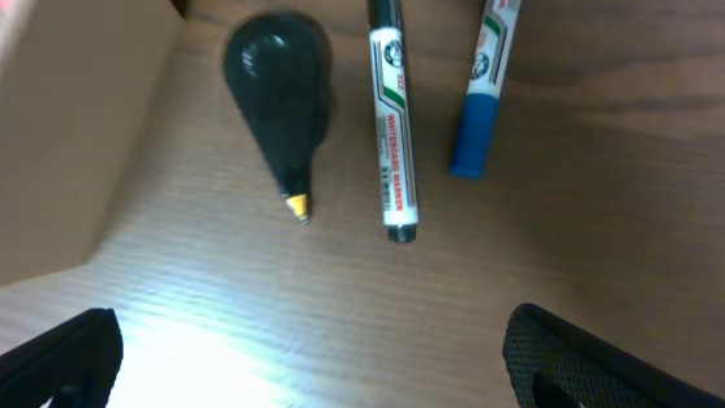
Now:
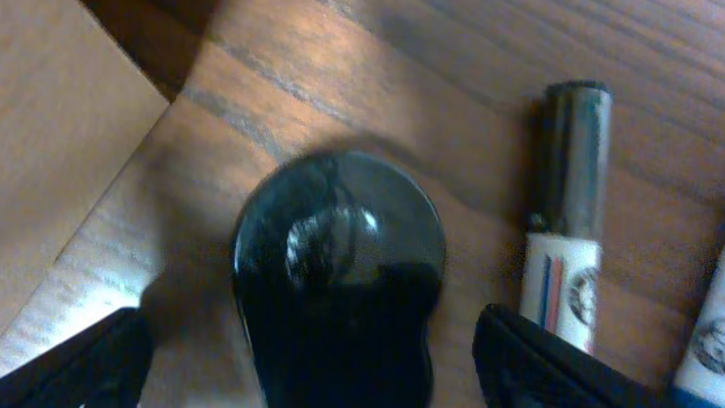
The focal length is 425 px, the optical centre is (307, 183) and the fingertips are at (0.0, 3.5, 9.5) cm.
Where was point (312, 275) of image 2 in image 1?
[258, 69]
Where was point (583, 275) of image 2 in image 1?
[390, 44]
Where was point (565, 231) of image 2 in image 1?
[378, 27]
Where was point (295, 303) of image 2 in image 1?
[254, 83]
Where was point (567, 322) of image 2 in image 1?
[385, 67]
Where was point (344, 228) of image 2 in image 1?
[267, 45]
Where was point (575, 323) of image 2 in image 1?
[389, 67]
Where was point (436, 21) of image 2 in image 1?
out of view
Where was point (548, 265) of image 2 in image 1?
[374, 45]
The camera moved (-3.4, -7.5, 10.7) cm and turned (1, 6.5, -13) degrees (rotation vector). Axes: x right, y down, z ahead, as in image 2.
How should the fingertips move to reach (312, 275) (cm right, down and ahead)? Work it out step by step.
In image 1: (258, 69)
Lens distortion: small
Without the rotation = (258, 69) rotated by (-1, -6.5, 13) degrees = (236, 61)
Parallax in y = 61 - 275 = -214 px
Pixels from centre = 61 - 183 = -122 px
Depth = (focal length * move down - pixels from centre * move ahead) / parallax = (425 * (-7.5) - (-122) * 10.7) / (-214) = (-3187.5 - (-1305.4)) / (-214) = -1882.1 / (-214) = 8.8 cm
Right of the camera = (x - centre x) * depth / focal length = (312 - 307) * 8.8 / 425 = 0.1 cm
Down from the camera = (y - centre y) * depth / focal length = (275 - 183) * 8.8 / 425 = 1.9 cm
From the fingertips = (right, down, depth) - fingertips = (0.1, 1.9, 8.8) - (0.0, 3.5, 9.5) = (0.1, -1.6, -0.7) cm
Would closing now pinch that exact spot? maybe
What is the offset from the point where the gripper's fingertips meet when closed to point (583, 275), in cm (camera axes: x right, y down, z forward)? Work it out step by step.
In image 1: (390, 44)
Lens distortion: small
Without the rotation = (390, 44) rotated by (-1, -6.5, 13) degrees = (368, 71)
Parallax in x = 368 - 583 = -215 px
Pixels from centre = 368 - 307 = 61 px
Depth = (focal length * move right - pixels from centre * move ahead) / parallax = (425 * (-3.4) - 61 * 10.7) / (-215) = (-1445 - 652.7) / (-215) = -2097.7 / (-215) = 9.8 cm
Right of the camera = (x - centre x) * depth / focal length = (583 - 307) * 9.8 / 425 = 6.4 cm
Down from the camera = (y - centre y) * depth / focal length = (275 - 183) * 9.8 / 425 = 2.1 cm
From the fingertips = (right, down, depth) - fingertips = (6.4, 2.1, 9.8) - (0.0, 3.5, 9.5) = (6.4, -1.4, 0.3) cm
Would closing now pinch that exact spot? no
